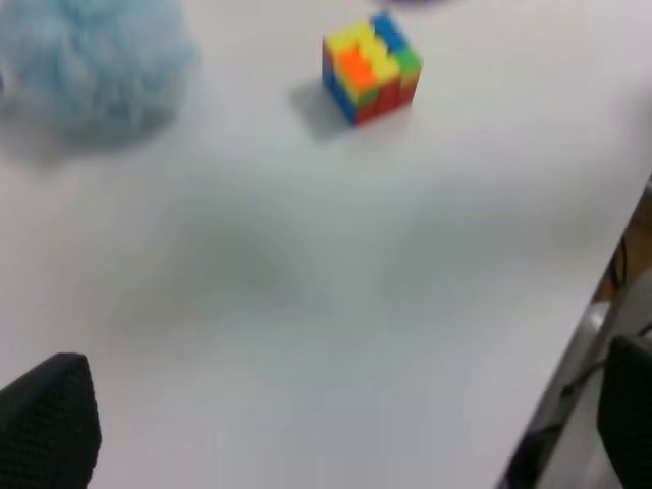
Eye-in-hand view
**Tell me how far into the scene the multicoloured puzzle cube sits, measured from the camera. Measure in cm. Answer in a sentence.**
I'd estimate 48.7 cm.

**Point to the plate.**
I can't tell, because I don't see any plate.

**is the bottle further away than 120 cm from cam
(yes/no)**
I'd need a view that shows the bottle, and this one doesn't.

